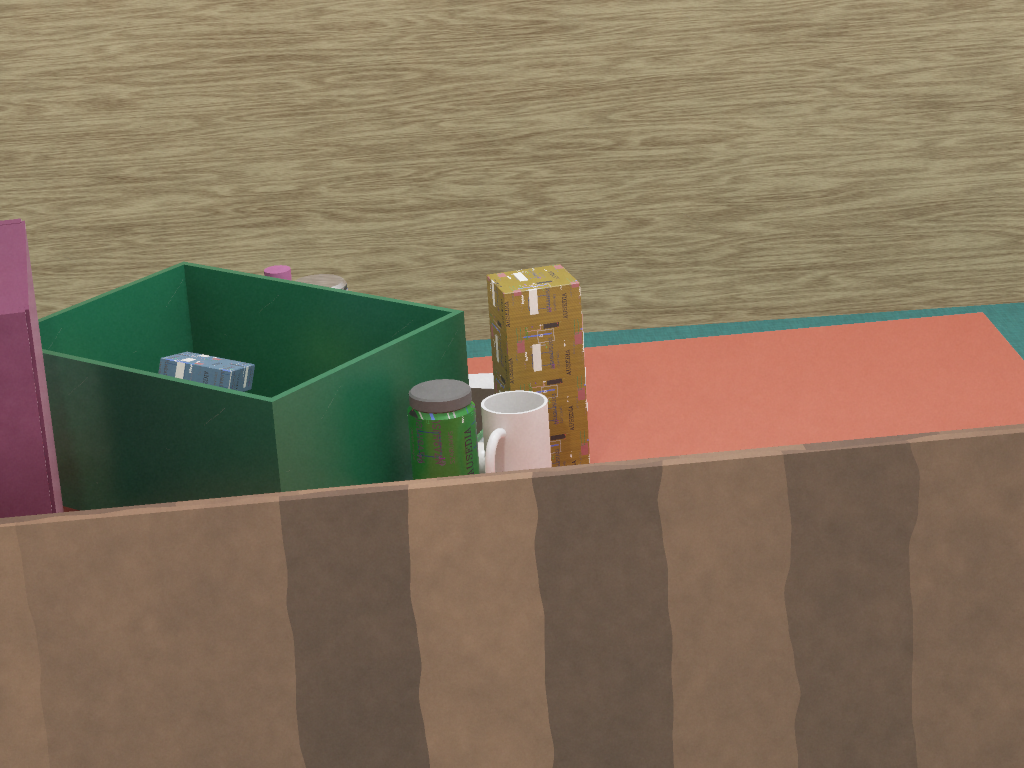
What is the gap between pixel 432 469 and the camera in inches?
100.32

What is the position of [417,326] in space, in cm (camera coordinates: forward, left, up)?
(268.7, 9.9, 6.0)

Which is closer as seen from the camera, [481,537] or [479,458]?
[481,537]

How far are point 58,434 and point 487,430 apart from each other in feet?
1.477

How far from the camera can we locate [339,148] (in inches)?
203.57

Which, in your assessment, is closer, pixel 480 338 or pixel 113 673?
pixel 113 673

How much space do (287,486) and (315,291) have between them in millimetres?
354

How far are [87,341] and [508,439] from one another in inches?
20.38

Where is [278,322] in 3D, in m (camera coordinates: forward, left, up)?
(2.810, 0.257, 0.068)

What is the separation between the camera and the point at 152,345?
9.358 feet

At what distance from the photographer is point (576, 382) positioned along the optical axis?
263.2 cm

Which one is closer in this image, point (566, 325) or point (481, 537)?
point (481, 537)

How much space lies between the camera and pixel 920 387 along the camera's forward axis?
2.845 metres

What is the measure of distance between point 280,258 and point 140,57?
1.634 ft

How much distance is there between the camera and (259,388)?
112.66 inches

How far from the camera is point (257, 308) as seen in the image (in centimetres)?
282.3

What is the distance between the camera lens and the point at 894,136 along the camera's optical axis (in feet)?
17.047
